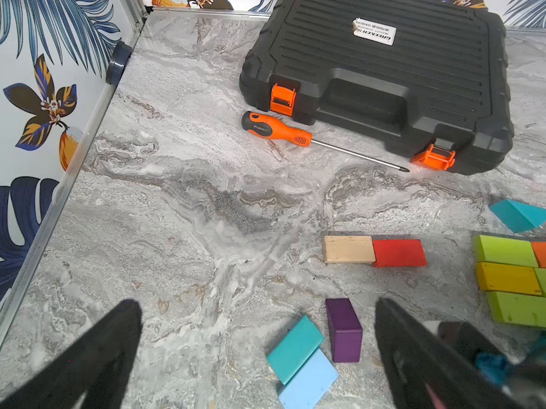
tell me up or down in the wrist image to point at the purple block located at (x=345, y=328)
a) down
b) up

a) down

I need the approach-axis distance from the fingertips to the purple block located at (x=345, y=328).
a) 4.2 inches
b) 2.6 inches

a) 4.2 inches

For the next grasp on the yellow brick located at (x=498, y=278), shift left or shift right?
a) right
b) left

a) right

What's the distance from the claw tips to the red block located at (x=395, y=252)?
a) 2.5 inches
b) 10.9 inches
c) 4.1 inches
d) 6.7 inches

b) 10.9 inches

